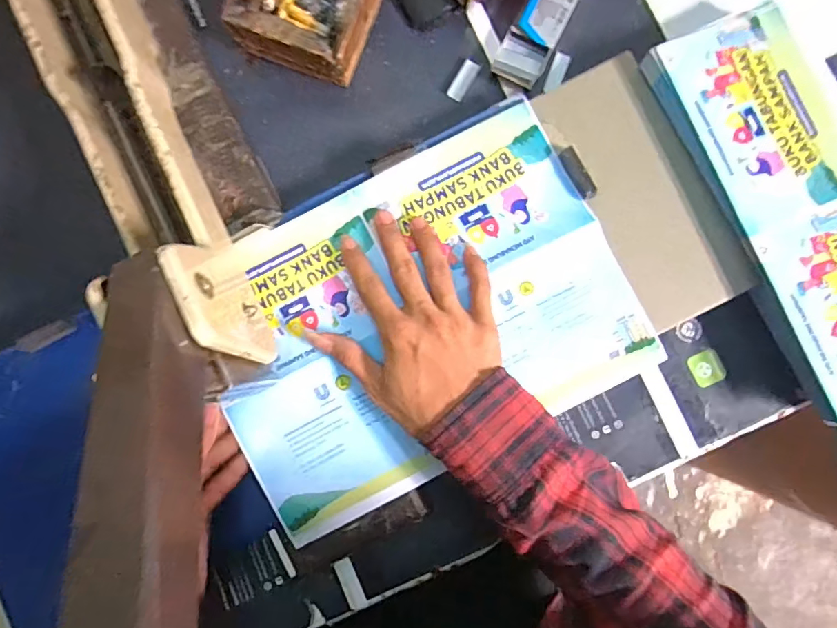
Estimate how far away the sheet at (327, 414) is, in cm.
35.3
